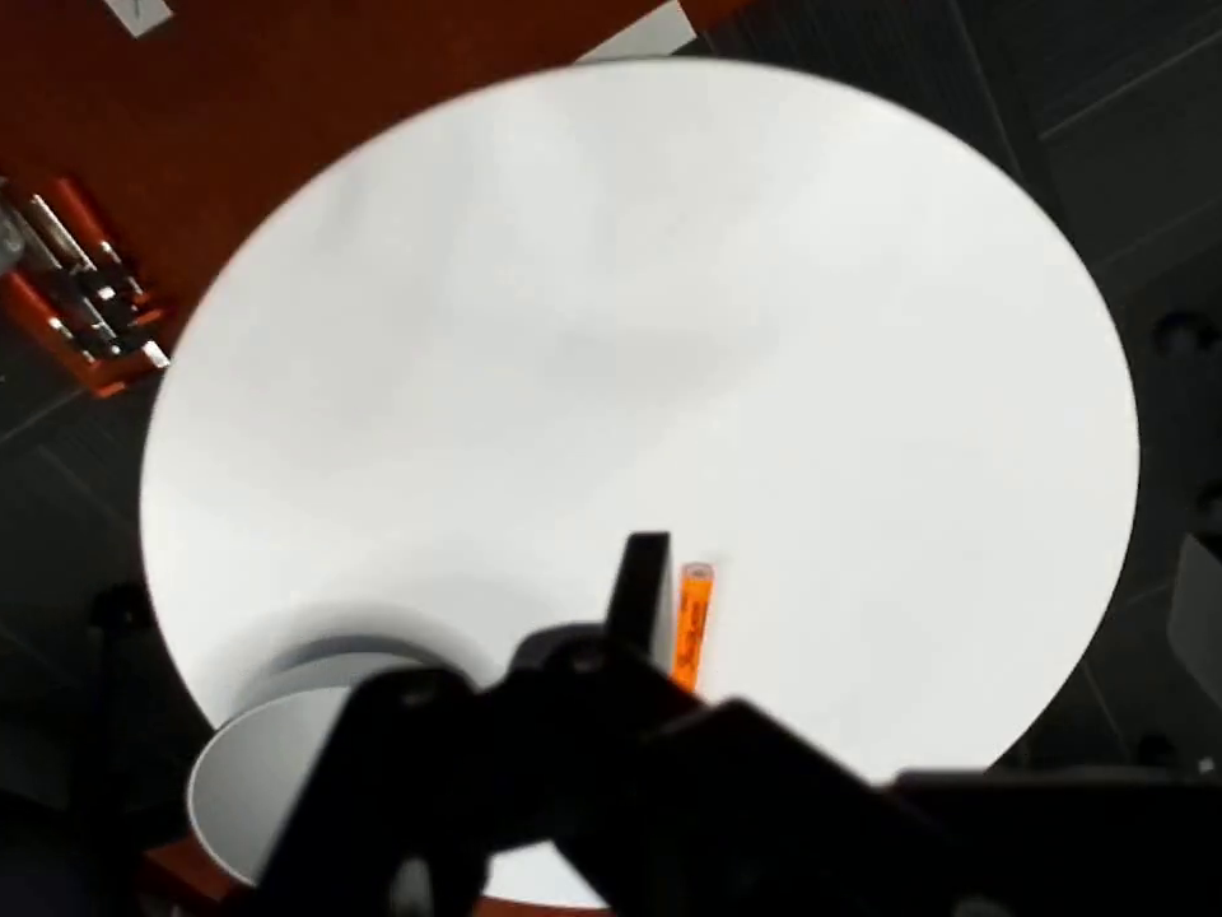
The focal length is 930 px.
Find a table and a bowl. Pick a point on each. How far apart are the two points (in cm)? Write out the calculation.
Table: pixel (637, 319), depth ≈ 50.4 cm
Bowl: pixel (261, 764), depth ≈ 55.5 cm
Offset in the image plane ≈ 34.4 cm
Depth offset = 55.5 - 50.4 = 5.1 cm
Total distance = √(offset in the image plane² + depth offset²) = √(34.4² + 5.1²) = 34.8 cm
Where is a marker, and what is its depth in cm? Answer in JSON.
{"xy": [694, 624], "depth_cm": 59.7}
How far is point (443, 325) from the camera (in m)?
0.487
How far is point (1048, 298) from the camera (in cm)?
53.0
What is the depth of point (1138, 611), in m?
1.749
